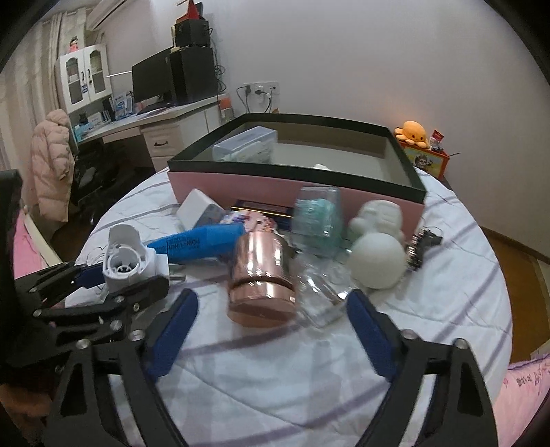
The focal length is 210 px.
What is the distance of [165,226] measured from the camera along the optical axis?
0.727ft

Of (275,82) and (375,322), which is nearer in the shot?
(375,322)

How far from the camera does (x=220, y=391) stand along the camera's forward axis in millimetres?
103

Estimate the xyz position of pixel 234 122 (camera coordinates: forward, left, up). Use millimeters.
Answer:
(346, 66, 206)

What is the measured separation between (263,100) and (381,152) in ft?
3.711

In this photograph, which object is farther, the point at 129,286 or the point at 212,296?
the point at 212,296

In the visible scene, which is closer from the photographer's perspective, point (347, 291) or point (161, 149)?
point (347, 291)

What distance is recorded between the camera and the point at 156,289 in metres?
0.136

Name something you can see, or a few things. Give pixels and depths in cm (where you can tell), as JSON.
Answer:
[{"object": "copper canister", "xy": [263, 275], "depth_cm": 12.6}, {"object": "pink box", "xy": [296, 193]}]

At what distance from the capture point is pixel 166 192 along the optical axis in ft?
0.901

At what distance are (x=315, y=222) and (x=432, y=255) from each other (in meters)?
0.137

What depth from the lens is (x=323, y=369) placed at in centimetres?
11.2

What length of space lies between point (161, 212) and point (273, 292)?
19.5 cm

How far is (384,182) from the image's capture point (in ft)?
0.529

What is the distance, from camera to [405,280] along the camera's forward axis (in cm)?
15.4

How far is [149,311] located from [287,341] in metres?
0.111

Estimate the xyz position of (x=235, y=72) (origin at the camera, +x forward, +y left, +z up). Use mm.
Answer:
(1083, 235, 1075)

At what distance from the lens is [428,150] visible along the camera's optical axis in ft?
2.733
